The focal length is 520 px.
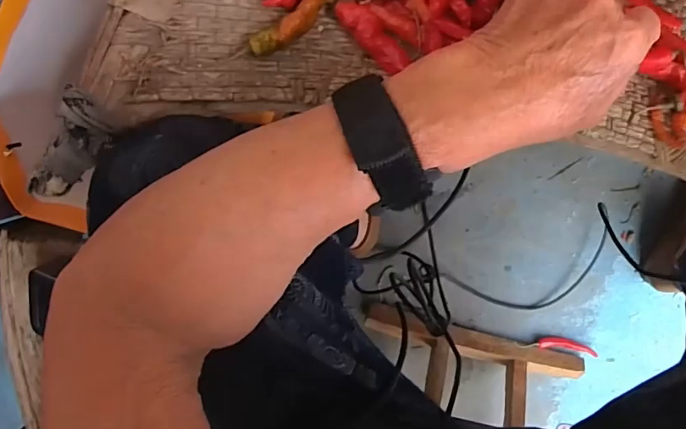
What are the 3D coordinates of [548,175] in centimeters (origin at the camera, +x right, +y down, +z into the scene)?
(27.1, -5.1, 64.9)

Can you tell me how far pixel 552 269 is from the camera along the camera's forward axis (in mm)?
672

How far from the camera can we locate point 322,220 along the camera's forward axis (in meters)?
0.21

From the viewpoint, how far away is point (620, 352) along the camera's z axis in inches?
26.87

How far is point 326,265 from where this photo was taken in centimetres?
32.7

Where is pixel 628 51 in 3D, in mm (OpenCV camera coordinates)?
(131, -78, 210)

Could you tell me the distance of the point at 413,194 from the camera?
8.38 inches

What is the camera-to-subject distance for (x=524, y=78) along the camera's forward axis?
0.21m

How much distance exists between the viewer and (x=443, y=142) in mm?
203

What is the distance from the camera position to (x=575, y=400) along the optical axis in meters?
0.71

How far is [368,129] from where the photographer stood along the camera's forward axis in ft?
0.66
